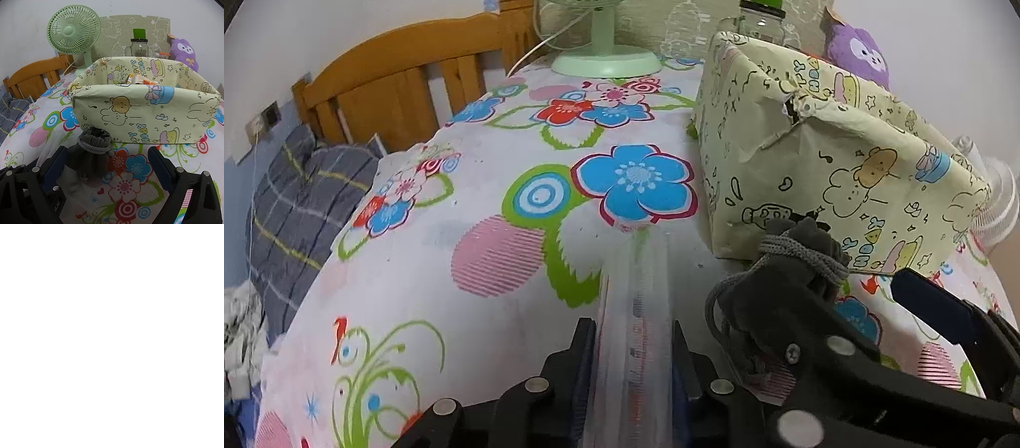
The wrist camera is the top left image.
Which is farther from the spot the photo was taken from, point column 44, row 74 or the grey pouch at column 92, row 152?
point column 44, row 74
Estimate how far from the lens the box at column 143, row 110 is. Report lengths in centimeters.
approximately 11.0 cm
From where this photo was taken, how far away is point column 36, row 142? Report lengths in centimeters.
approximately 17.5 cm
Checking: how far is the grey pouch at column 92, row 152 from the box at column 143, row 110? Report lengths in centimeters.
approximately 6.9 cm
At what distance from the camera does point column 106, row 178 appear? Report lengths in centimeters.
approximately 12.0 cm
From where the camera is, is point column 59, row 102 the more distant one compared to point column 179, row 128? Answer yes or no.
yes
